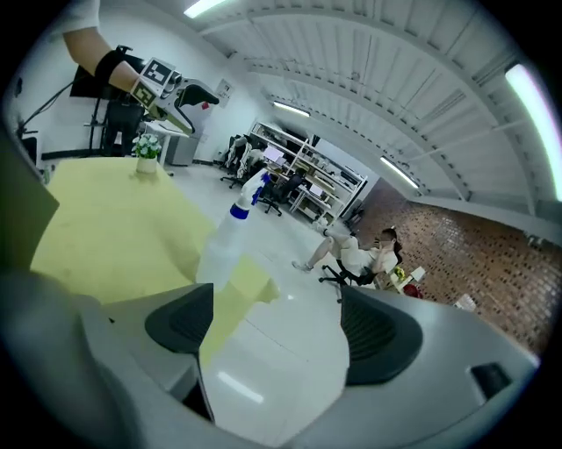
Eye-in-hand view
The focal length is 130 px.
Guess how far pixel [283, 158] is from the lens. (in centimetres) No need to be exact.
339 centimetres
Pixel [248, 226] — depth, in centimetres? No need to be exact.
202 centimetres
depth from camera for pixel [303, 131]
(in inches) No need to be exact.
178 inches
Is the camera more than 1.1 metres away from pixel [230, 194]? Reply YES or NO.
YES
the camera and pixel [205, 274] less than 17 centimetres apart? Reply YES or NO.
NO
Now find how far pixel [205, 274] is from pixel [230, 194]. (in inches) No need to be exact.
102 inches
